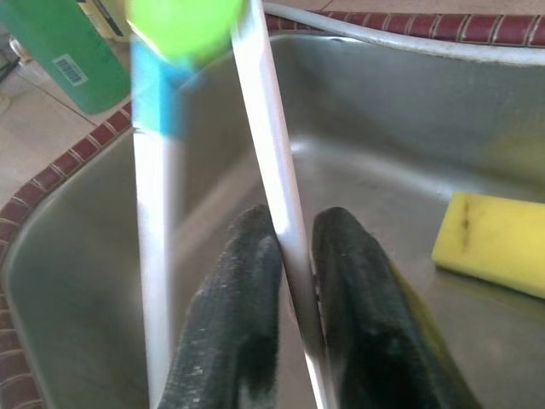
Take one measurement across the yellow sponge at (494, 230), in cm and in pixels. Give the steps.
True span ≈ 6.7 cm
Opposite edges: (487, 281), (499, 197)
Span in pixels = √((499 - 487)² + (281 - 197)²) = 85 px
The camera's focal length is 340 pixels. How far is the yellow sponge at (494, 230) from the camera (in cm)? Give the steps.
Distance from the camera = focal length · true span / span in pixels = 340 · 6.7 / 85 = 26.8 cm
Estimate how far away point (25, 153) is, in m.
0.315
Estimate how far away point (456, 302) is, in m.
0.265
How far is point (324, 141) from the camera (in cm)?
37.7
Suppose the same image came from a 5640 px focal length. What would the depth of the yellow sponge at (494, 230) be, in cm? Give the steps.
Distance from the camera = focal length · true span / span in pixels = 5640 · 6.7 / 85 = 444.6 cm
